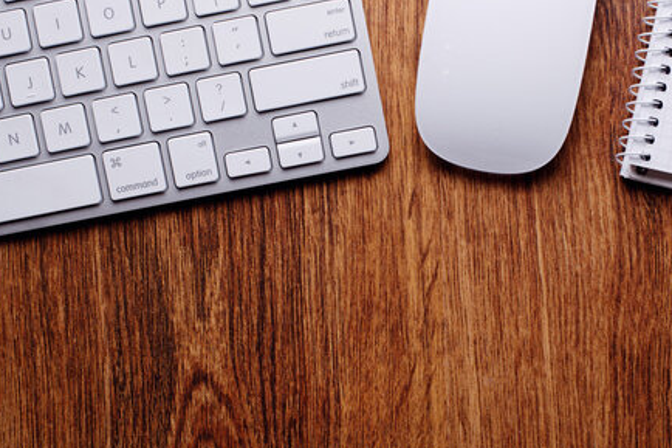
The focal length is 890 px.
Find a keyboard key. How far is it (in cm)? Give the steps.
Position in the image: (307, 81)
Endpoints: (253, 92), (361, 70)
Size in pixels = sqrt((361 - 253)^2 + (92 - 70)^2) = 110 px
Actual size: about 3.9 cm
Distance from the camera = focal length * actual size / size in pixels = 890 * 3.9 / 110 = 31.6 cm
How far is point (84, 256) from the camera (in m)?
0.328
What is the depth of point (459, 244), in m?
0.327
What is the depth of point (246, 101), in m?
0.315
